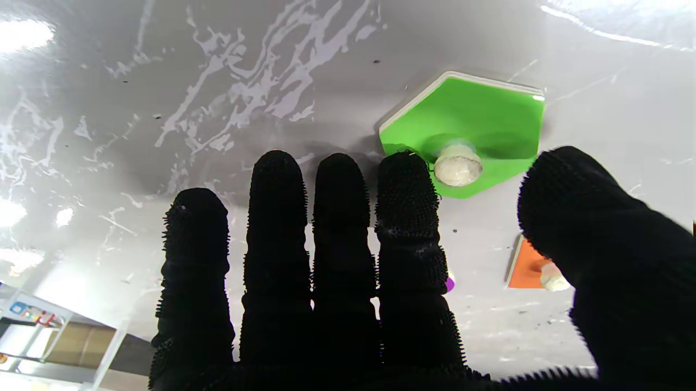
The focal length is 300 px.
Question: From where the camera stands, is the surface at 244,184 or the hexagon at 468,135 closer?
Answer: the hexagon at 468,135

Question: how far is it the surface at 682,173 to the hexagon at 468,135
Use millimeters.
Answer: 74 millimeters

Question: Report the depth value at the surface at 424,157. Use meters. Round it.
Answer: 0.10 meters

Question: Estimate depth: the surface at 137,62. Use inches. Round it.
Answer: 3 inches

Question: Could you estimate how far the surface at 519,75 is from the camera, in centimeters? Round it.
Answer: 8 centimeters

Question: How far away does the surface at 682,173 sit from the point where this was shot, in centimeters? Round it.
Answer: 9 centimeters

